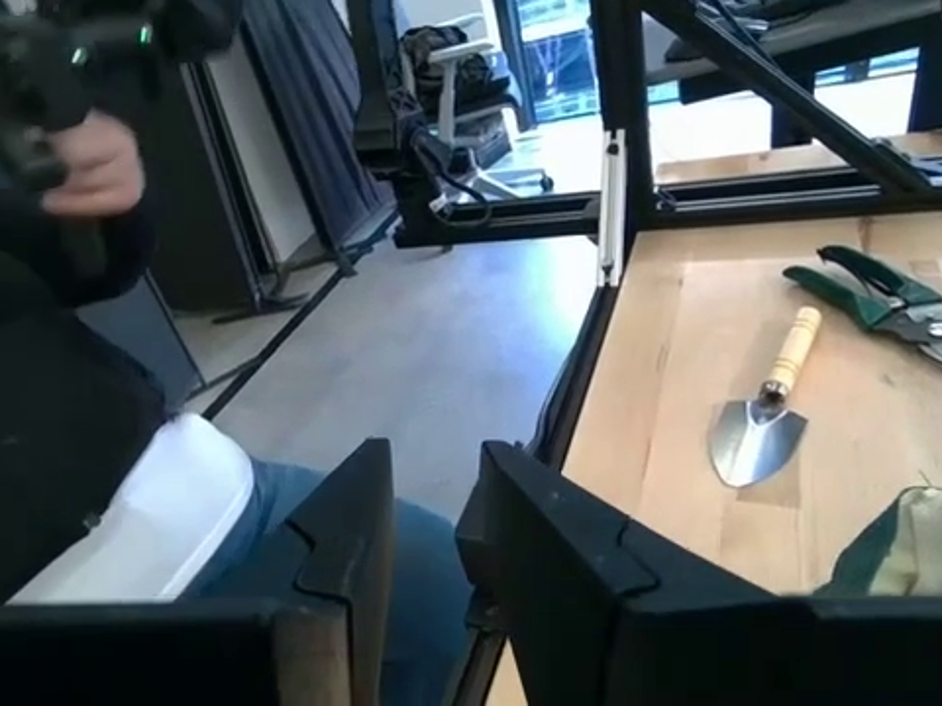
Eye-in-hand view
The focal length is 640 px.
Left or right: where is the wooden handle relative to the jaws? Reply in plain English.
Right, that's it.
Depth of the wooden handle from the viewer? Reply in plain English.
Estimated at 43.6cm.
